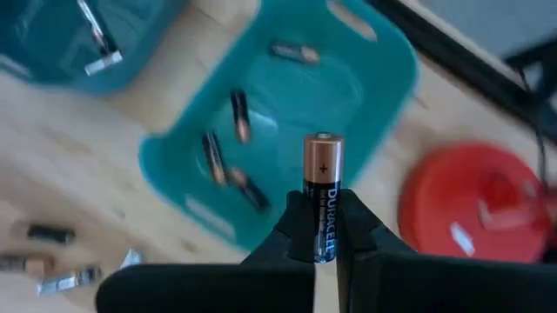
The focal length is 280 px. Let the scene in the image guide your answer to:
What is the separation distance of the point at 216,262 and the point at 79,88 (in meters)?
0.193

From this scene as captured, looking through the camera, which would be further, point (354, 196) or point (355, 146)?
point (355, 146)

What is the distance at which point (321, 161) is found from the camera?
9.3 cm

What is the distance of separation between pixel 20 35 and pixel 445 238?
1.463ft

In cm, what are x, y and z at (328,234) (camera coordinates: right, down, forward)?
(1.3, 2.1, 8.0)

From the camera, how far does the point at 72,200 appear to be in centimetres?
27.0

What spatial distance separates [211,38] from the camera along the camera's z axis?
0.930 feet

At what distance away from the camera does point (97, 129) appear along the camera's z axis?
273mm

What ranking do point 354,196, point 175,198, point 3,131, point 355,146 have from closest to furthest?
point 354,196 → point 175,198 → point 355,146 → point 3,131

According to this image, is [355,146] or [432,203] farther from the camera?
[432,203]

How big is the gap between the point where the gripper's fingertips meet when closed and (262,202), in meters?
0.168

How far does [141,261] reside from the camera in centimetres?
27.3

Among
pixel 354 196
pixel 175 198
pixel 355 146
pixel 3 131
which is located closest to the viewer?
pixel 354 196

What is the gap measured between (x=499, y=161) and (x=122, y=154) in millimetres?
367

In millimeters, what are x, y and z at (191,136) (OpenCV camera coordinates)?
(-87, -22, 271)

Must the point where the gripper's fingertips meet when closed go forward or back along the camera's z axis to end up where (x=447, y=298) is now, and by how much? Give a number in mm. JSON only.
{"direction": "back", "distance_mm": 72}

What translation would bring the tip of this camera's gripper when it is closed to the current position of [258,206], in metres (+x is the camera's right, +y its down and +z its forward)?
(-0.032, 0.026, 0.163)

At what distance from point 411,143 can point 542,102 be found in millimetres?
138

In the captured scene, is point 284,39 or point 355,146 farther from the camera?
point 284,39

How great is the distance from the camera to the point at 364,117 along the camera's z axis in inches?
10.24

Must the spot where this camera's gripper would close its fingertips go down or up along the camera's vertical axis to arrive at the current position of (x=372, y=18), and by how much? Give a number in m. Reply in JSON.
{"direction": "up", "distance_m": 0.128}

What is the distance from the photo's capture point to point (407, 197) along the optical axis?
0.925 feet

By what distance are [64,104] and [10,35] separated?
74 millimetres

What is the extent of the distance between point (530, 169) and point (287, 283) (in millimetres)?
344

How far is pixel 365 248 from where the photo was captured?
0.214ft

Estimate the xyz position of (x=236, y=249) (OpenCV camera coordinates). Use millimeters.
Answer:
(-45, 89, 282)

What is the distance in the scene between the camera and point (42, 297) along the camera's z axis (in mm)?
265
